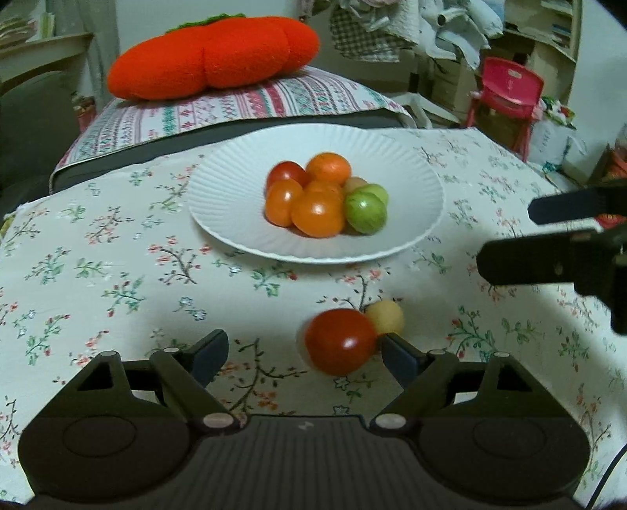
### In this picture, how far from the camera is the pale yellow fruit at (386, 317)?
15.9 cm

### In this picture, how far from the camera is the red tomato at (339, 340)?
14.1 cm

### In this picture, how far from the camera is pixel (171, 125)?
32.1 cm

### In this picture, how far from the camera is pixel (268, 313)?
18.2 cm

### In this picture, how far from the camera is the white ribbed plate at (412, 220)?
20.5 cm

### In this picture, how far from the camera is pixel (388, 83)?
176.8 cm

